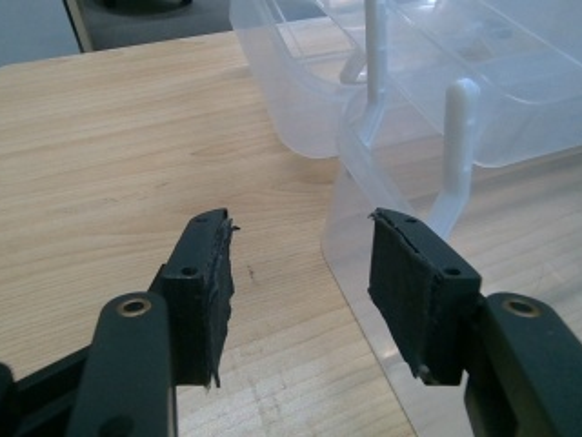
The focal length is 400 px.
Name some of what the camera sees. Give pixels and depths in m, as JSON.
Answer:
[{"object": "white hinge post", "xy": [461, 137], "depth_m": 0.142}]

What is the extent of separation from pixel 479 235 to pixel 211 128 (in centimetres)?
22.3

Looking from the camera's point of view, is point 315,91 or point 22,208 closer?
point 315,91

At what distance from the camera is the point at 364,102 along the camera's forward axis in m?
0.195

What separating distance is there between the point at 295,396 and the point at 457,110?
0.158m

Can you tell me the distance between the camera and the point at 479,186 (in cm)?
31.7

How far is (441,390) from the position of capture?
218 millimetres

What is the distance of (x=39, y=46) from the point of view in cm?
115.8

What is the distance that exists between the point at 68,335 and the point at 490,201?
0.302m

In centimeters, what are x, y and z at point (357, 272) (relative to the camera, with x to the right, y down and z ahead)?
(4.1, 3.3, 25.0)

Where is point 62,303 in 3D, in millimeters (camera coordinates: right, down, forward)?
(-137, 51, 225)

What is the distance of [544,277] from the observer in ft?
0.885

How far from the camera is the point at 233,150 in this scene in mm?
318

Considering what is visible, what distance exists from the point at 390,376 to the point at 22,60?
56.10 inches

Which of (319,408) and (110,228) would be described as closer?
(319,408)

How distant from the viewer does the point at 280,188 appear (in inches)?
11.72

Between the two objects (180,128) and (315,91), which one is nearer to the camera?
(315,91)

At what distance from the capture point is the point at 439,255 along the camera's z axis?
0.268 ft
